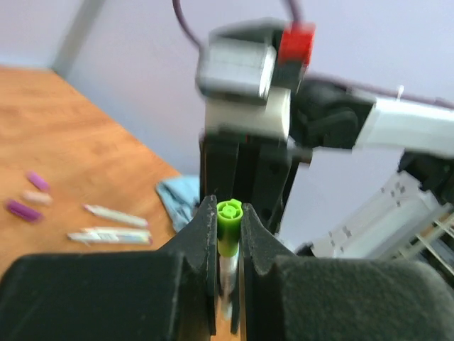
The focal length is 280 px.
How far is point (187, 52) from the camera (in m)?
0.714
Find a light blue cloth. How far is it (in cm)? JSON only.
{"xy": [179, 195], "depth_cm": 59.3}
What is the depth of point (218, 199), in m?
0.191
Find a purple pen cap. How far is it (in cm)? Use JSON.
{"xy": [23, 211], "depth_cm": 34.7}
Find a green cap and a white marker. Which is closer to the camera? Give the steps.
Green cap: pixel (229, 209), depth ~ 12.2 cm
White marker: pixel (100, 211), depth ~ 43.4 cm
Depths: 12.2 < 43.4
Closer to the camera: green cap
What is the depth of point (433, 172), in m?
0.388
